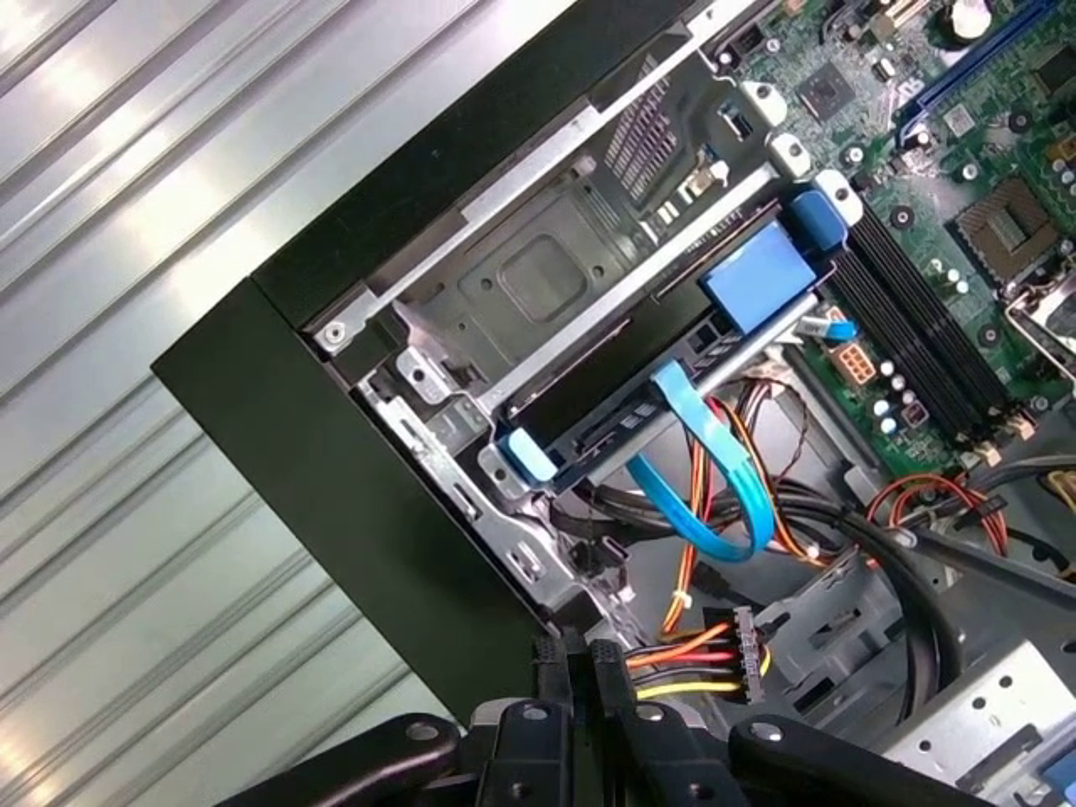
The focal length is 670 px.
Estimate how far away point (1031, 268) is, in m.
0.339
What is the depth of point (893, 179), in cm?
33.4
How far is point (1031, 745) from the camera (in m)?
0.197
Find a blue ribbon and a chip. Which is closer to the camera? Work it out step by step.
Blue ribbon: pixel (685, 402), depth ≈ 18.4 cm
Chip: pixel (824, 93), depth ≈ 32.9 cm
Comparison: 18.4 < 32.9
Answer: blue ribbon
